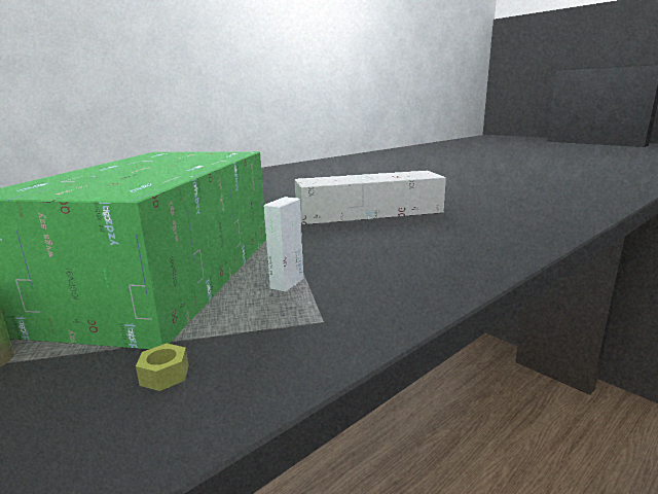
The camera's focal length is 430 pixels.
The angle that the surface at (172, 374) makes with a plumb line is 0 deg.
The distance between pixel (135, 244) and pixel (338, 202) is 32.8 cm.
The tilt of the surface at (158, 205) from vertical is 0 deg.
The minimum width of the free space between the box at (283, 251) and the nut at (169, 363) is 11.4 cm.
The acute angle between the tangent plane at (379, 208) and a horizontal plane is 90 deg.
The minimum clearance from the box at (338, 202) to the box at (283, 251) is 16.9 cm.
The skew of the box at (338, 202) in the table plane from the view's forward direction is 78 deg.
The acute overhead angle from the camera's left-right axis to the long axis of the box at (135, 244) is 81 deg.
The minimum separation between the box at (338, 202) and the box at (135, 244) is 7.1 cm.
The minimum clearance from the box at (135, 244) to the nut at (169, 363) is 1.4 cm.
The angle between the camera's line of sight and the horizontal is 20 deg.
